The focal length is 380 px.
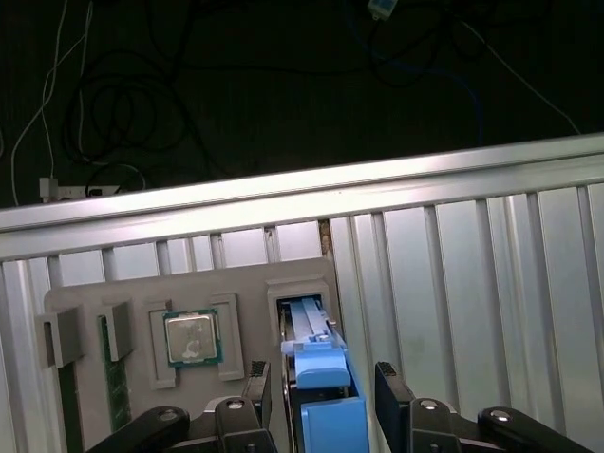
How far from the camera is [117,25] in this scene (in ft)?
3.631

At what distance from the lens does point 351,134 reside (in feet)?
3.697

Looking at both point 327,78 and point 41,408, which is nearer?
point 41,408

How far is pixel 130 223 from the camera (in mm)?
272

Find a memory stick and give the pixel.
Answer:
(117, 379)

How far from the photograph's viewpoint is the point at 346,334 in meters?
0.277

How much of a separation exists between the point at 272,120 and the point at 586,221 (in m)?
0.941

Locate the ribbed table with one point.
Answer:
[452, 265]

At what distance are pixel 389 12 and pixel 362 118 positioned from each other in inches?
12.83

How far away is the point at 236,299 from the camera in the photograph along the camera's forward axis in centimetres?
26.1

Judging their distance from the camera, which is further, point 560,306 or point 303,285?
point 560,306

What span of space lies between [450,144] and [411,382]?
3.297 ft

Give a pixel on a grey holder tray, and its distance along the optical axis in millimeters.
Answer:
(249, 289), 264 millimeters

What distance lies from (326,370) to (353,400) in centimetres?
1.3

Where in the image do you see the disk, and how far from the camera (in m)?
(318, 365), 0.121 m

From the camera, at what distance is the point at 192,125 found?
111.1 centimetres

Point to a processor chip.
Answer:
[193, 336]

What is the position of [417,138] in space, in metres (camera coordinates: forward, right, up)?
(1.135, 0.348, 0.267)

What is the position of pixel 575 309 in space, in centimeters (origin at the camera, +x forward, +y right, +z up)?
(28.4, 21.0, -6.3)

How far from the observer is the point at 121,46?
1.107 m

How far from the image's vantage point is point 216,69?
43.83 inches

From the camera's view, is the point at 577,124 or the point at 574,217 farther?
the point at 577,124
